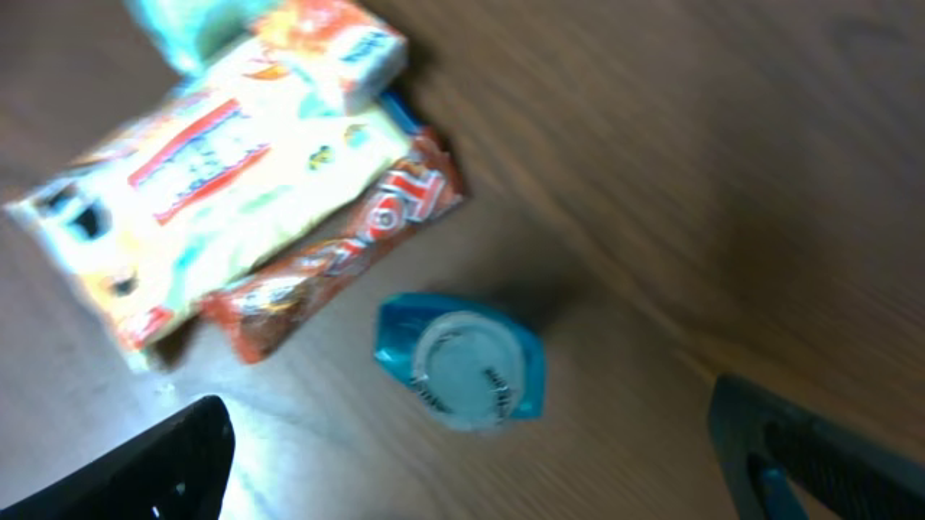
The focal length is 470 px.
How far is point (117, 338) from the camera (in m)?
0.287
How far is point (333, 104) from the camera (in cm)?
27.1
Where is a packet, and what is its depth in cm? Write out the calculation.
Location: (257, 309)
Edge pixels: (225, 334), (451, 163)
Span in the image = sqrt((451 - 225)**2 + (334 - 163)**2) = 283 px
Physical span ~ 17.0 cm
Distance = focal length * physical span / span in the image = 470 * 17.0 / 283 = 28.2 cm
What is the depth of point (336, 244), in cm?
27.5
